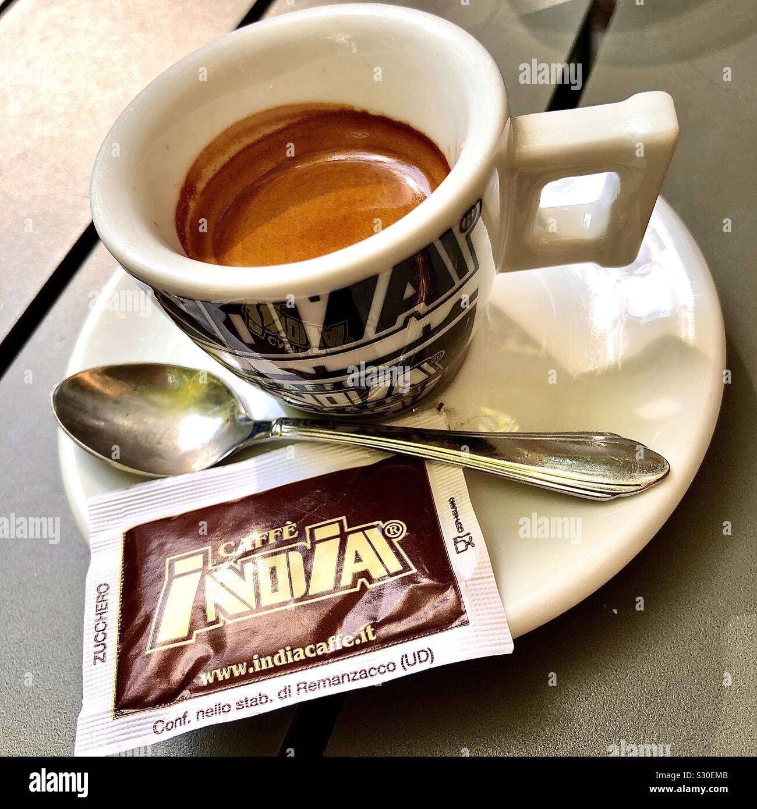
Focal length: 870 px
### distance from camera to the spoon bowl? A rough figure will do. Reply in plain English.
16cm or so.

### Give me the difference in range between the metal spoon @ [220, 426] and the sugar packet @ [276, 590], the first being farther. A rough figure will do. Reply in plain English.
I'd say 2cm.

### Give me the depth of the white saucer. A rough figure will do. Reply in plain English.
Around 16cm.

### ok so the spot at pixel [547, 494] and the spot at pixel [46, 265], which one is further away from the camera in this shot
Reply in plain English.
That would be the spot at pixel [46, 265].

### distance from camera to the spot at pixel [244, 599]? A rough figure will do. Reply in plain English.
Its depth is about 14cm.

